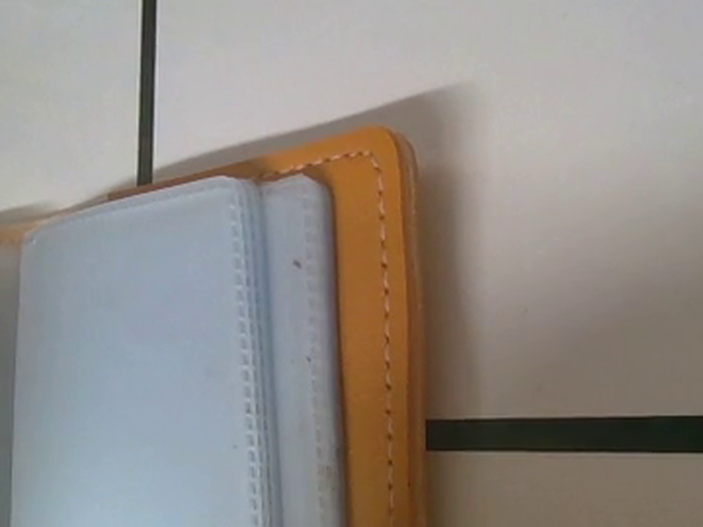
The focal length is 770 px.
Estimate depth: the point at x=436, y=55. Use meters. Just the number.
0.106

Estimate depth: the point at x=207, y=496. Use meters. Just the number.
0.100

Estimate depth: the point at x=166, y=227. Use meters. Just the number.
0.110

